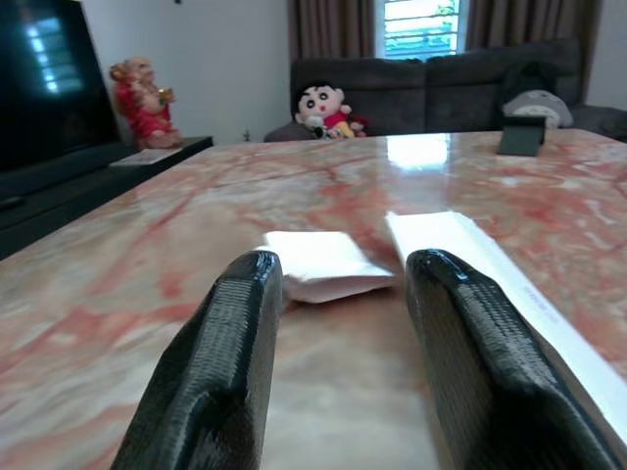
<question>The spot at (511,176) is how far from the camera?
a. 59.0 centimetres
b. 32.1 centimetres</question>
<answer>a. 59.0 centimetres</answer>
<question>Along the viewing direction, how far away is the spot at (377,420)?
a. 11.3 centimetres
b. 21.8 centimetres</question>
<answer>b. 21.8 centimetres</answer>
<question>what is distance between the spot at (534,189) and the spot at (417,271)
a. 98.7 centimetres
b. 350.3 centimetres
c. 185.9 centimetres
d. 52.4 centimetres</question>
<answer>d. 52.4 centimetres</answer>
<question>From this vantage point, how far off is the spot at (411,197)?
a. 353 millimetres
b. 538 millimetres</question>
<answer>b. 538 millimetres</answer>
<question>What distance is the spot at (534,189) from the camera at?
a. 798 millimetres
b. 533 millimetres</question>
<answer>b. 533 millimetres</answer>
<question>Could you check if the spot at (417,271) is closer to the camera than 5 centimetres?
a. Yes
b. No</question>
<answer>b. No</answer>
